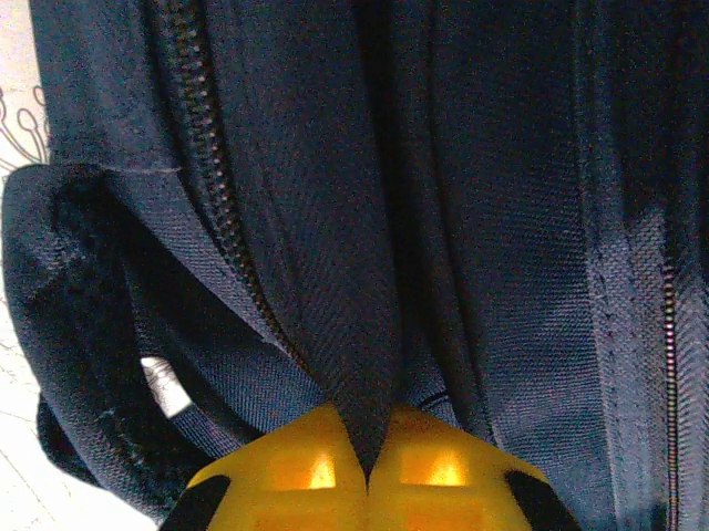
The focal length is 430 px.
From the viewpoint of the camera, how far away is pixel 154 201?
0.281 ft

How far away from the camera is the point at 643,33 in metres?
0.073

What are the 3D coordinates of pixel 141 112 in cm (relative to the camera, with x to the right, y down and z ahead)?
(-4.0, -2.8, 7.8)

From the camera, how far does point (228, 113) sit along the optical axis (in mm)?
76

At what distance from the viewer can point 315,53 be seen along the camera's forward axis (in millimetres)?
72

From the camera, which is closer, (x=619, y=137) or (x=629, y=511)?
(x=619, y=137)

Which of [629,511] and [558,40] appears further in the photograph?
[629,511]

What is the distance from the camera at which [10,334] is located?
115mm

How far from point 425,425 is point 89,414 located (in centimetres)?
7.3

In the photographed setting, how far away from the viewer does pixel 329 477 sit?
0.068m

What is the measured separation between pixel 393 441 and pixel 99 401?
6.6 cm

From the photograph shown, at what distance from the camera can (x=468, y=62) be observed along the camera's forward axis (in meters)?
0.078

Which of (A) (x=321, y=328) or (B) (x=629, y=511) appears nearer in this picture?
(A) (x=321, y=328)

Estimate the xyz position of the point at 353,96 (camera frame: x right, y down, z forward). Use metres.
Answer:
(-0.001, -0.030, 0.075)

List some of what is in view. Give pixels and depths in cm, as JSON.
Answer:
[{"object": "zipper", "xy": [211, 188], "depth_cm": 8.1}]

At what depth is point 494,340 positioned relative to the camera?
96mm

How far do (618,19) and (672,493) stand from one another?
0.107 m

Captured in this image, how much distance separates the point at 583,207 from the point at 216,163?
7.0 cm
